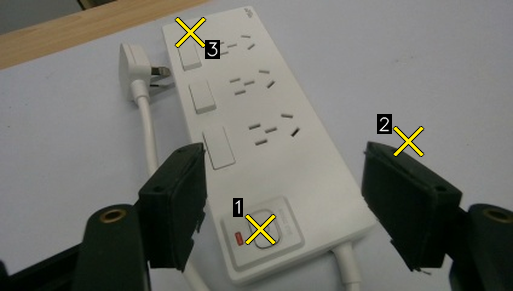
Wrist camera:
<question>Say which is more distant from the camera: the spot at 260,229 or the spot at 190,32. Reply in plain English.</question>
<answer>The more distant is the spot at 190,32.</answer>
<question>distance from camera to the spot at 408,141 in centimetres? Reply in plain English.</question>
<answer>Maybe 20 cm.</answer>
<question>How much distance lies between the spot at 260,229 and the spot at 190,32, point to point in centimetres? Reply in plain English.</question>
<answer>That's roughly 18 cm.</answer>
